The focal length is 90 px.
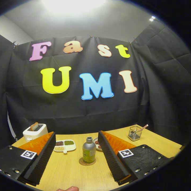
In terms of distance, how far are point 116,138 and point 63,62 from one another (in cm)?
91.8

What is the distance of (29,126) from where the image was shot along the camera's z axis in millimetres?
627

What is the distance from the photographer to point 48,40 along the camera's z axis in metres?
0.780

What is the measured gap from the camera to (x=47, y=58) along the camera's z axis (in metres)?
0.759

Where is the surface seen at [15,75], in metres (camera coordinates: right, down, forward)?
(-0.835, -0.263, 0.611)

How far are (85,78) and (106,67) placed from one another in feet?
0.987

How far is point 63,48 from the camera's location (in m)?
0.826

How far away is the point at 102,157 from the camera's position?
366mm

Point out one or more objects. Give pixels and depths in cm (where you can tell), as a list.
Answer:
- matching marker (126, 152): 6.7 cm
- coaster (85, 164)
- square black-and-white marker (28, 154): 4.6 cm

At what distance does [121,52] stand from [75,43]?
2.064 feet

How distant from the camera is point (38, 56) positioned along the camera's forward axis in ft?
2.391

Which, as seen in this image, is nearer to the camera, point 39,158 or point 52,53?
point 39,158

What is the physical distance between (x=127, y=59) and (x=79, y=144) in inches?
48.81

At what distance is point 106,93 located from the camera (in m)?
0.894

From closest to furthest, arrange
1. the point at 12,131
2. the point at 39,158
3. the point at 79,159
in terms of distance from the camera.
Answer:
the point at 39,158 < the point at 79,159 < the point at 12,131

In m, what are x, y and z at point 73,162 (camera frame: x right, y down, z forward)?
(-0.090, 0.400, 0.312)

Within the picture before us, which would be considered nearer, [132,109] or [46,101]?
[46,101]

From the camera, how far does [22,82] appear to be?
25.18 inches
